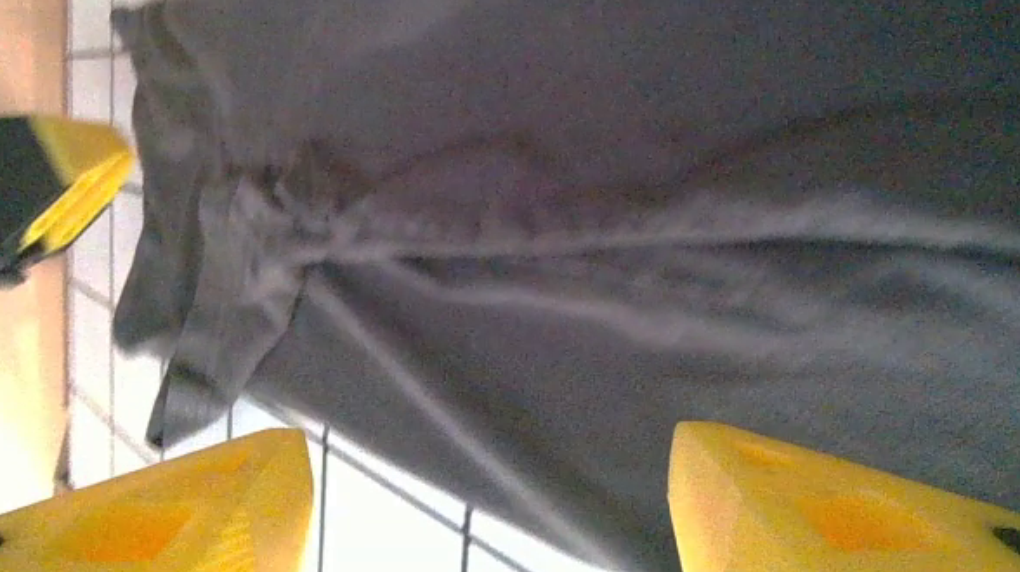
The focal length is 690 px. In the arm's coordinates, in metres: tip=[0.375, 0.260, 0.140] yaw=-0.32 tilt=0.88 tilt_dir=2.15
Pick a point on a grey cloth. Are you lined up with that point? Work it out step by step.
Grey cloth: at (639, 149)
Spot straight below the gripper: (800, 344)
Offset right in the image ≈ -0.046 m
Offset up in the image ≈ 0.055 m
Image right, in the arm's axes = (cos(yaw), sin(yaw)) = (cos(-0.32), sin(-0.32)) = (0.949, -0.315)
Image up, in the arm's axes = (-sin(yaw), cos(yaw)) = (0.315, 0.949)
Move = offset right × image right + offset up × image up = -0.046 × (0.949, -0.315) + 0.055 × (0.315, 0.949) = (-0.026, 0.067) m
Goal = tip + move = (0.375, 0.260) + (-0.026, 0.067) = (0.349, 0.327) m
Distance to move = √((-0.026)² + 0.067²) = 0.072 m
Lined up (within 0.02 m)? 0.072 ≥ 0.02, so no
